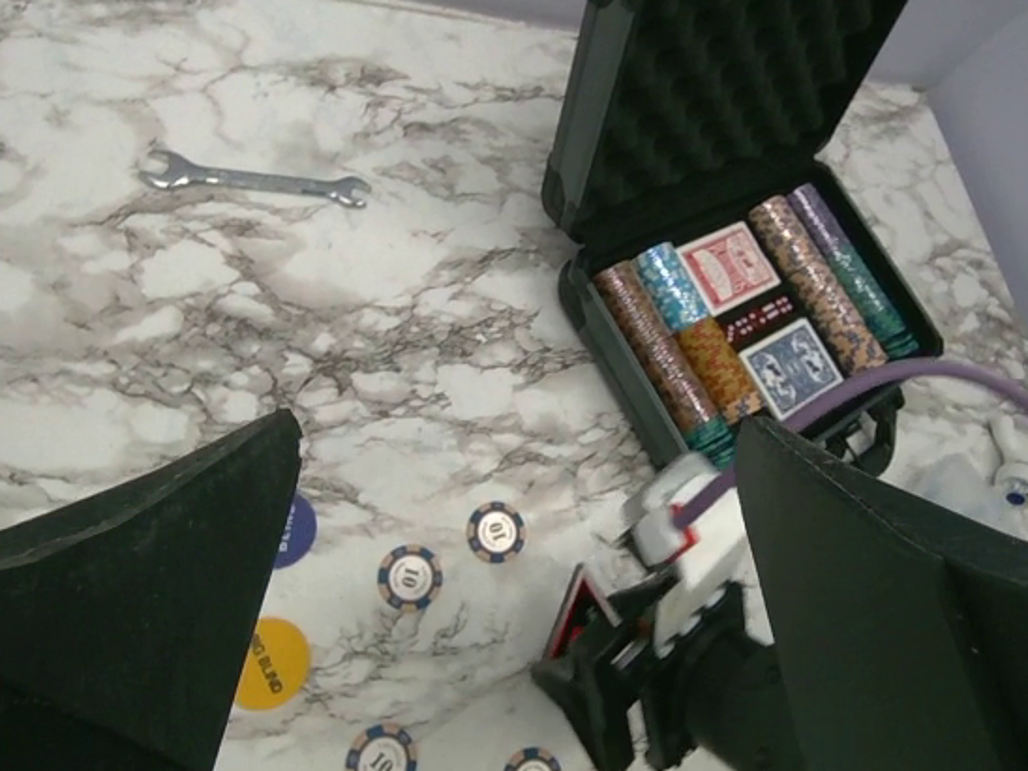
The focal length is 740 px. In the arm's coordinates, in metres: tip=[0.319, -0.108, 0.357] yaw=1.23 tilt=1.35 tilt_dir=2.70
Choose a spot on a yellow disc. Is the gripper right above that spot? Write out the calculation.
Yellow disc: pixel (276, 657)
Going straight down, the gripper lands at: (312, 609)
Offset right in the image ≈ -0.017 m
Offset up in the image ≈ -0.027 m
Image right, in the arm's axes = (cos(yaw), sin(yaw)) = (cos(1.23), sin(1.23)) = (0.334, 0.942)
Image up, in the arm's axes = (-sin(yaw), cos(yaw)) = (-0.942, 0.334)
Move = offset right * image right + offset up * image up = -0.017 * (0.334, 0.942) + (-0.027) * (-0.942, 0.334) = (0.020, -0.025) m
Goal = tip + move = (0.319, -0.108) + (0.020, -0.025) = (0.339, -0.133) m
Distance to move = sqrt(0.020^2 + (-0.025)^2) = 0.032 m
Lined up (within 0.02 m)? 0.032 >= 0.02, so no
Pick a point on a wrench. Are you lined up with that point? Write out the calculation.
Wrench: pixel (181, 173)
Going straight down, the gripper lands at: (312, 609)
Offset right in the image ≈ -0.125 m
Offset up in the image ≈ 0.274 m
Image right, in the arm's axes = (cos(yaw), sin(yaw)) = (cos(1.23), sin(1.23)) = (0.334, 0.942)
Image up, in the arm's axes = (-sin(yaw), cos(yaw)) = (-0.942, 0.334)
Move = offset right * image right + offset up * image up = -0.125 * (0.334, 0.942) + 0.274 * (-0.942, 0.334) = (-0.300, -0.026) m
Goal = tip + move = (0.319, -0.108) + (-0.300, -0.026) = (0.019, -0.134) m
Distance to move = sqrt((-0.300)^2 + (-0.026)^2) = 0.301 m
Lined up (within 0.02 m)? 0.301 >= 0.02, so no
